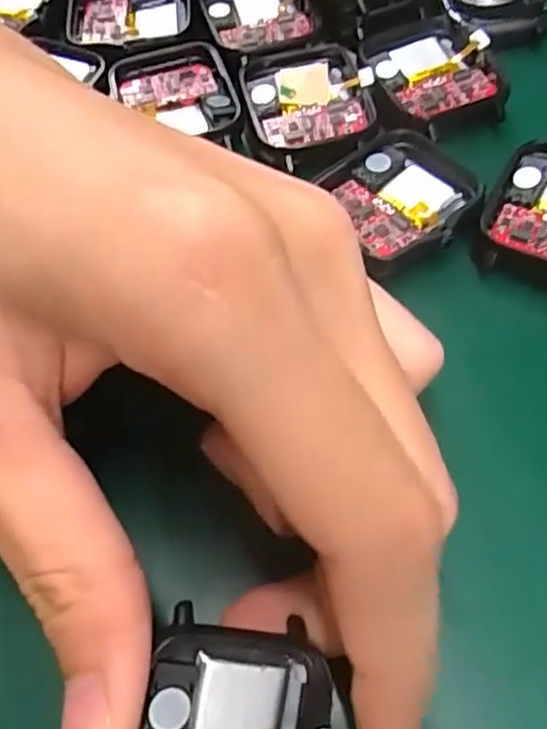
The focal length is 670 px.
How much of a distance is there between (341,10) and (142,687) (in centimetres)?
21.2

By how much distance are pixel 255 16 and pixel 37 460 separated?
18.9 cm

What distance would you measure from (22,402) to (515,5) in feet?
0.684

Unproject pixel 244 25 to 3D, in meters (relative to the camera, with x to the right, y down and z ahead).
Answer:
(-0.010, -0.114, 0.237)

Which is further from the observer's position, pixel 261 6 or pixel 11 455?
pixel 261 6

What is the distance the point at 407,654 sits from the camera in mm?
101

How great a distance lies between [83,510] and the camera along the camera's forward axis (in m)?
0.111

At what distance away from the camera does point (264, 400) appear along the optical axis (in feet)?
0.296

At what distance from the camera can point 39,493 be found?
10.8 centimetres

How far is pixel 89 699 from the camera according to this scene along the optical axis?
0.329 feet

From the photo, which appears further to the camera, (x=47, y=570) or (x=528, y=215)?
(x=528, y=215)

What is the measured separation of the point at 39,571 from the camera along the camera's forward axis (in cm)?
10.6

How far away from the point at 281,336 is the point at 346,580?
3.7 cm

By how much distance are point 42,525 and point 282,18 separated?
197 mm

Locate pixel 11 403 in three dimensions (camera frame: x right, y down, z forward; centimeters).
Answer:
(-4.3, 0.7, 11.0)

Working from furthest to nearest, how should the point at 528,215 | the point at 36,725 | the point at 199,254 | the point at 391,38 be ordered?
the point at 391,38, the point at 528,215, the point at 36,725, the point at 199,254

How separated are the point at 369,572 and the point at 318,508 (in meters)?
0.013

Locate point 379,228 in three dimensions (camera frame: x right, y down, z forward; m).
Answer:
(0.029, -0.036, 0.183)

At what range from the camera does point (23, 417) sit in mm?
111

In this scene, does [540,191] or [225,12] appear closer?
[540,191]

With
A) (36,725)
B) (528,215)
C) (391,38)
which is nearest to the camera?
(36,725)

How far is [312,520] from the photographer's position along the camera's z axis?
9.2 cm

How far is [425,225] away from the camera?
0.595ft
